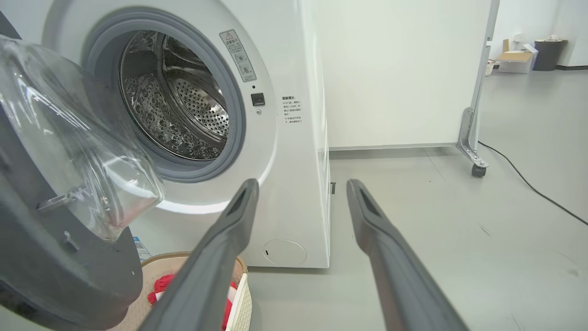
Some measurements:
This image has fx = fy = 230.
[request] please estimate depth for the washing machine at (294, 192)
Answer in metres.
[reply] 0.451
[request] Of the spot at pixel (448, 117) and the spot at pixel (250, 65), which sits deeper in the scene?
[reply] spot at pixel (448, 117)
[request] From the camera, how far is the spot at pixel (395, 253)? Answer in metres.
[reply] 0.072
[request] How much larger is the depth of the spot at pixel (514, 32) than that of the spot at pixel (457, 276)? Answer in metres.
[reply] 1.712
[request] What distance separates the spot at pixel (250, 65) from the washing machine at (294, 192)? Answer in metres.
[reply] 0.236
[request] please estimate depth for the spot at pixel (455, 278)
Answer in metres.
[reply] 0.530
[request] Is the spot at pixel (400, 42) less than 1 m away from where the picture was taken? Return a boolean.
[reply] True
